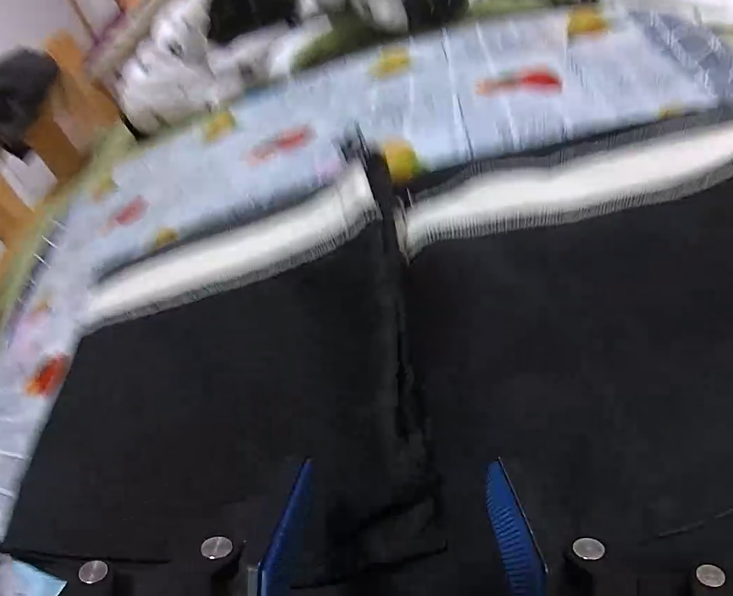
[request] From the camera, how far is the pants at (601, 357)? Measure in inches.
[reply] It's roughly 6.0 in from the lens.
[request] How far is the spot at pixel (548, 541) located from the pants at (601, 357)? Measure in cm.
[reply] Around 10.3 cm, point to point.
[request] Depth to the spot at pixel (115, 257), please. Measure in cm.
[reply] 43.0 cm, roughly.
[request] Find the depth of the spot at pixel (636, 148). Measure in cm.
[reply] Looks like 20.7 cm.
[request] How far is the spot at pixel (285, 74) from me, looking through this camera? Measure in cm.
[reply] 55.2 cm or so.
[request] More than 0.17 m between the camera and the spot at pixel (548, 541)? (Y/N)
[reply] N.
